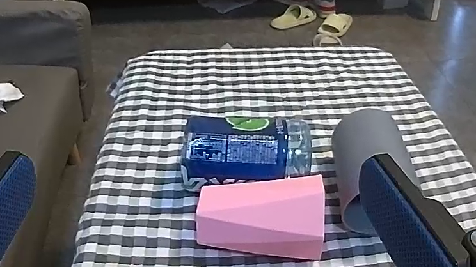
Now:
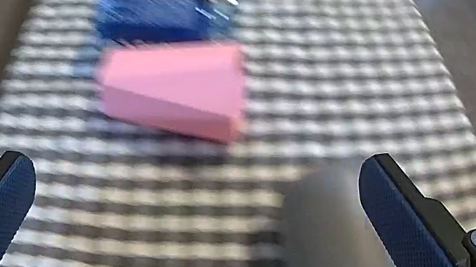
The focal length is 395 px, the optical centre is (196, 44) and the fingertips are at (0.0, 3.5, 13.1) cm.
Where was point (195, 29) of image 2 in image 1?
[279, 165]
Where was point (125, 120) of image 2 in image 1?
[216, 247]
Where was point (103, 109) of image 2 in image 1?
[192, 238]
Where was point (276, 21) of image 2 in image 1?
[332, 154]
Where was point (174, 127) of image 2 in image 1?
[266, 251]
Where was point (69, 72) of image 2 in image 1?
[151, 204]
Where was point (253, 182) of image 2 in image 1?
out of view
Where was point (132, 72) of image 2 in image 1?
[223, 204]
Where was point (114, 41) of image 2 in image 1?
[202, 177]
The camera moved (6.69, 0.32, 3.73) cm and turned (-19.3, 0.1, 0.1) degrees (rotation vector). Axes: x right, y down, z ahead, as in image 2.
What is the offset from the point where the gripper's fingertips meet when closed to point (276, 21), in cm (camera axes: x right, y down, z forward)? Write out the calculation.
Same point in image 1: (332, 154)
Lens distortion: too large to triangulate
Depth by eye ≈ 35.9 cm
Right of the camera = (x - centre x) · depth / focal length = (276 - 196) · 35.9 / 395 = 7.3 cm
Down from the camera = (y - centre y) · depth / focal length = (21 - 44) · 35.9 / 395 = -2.1 cm
Offset = (right, down, depth) - fingertips = (7.3, -2.1, 35.9) - (0.0, 3.5, 13.1) = (7.3, -5.6, 22.8) cm
Is that point where the fingertips would close? no
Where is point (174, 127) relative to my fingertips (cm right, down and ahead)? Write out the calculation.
Same point in image 1: (266, 251)
Lens distortion: too large to triangulate
Depth by eye ≈ 26.1 cm
Right of the camera = (x - centre x) · depth / focal length = (174 - 196) · 26.1 / 395 = -1.5 cm
Down from the camera = (y - centre y) · depth / focal length = (127 - 44) · 26.1 / 395 = 5.5 cm
Offset = (right, down, depth) - fingertips = (-1.5, 5.5, 26.1) - (0.0, 3.5, 13.1) = (-1.5, 2.0, 13.0) cm
Is that point where the fingertips would close? no
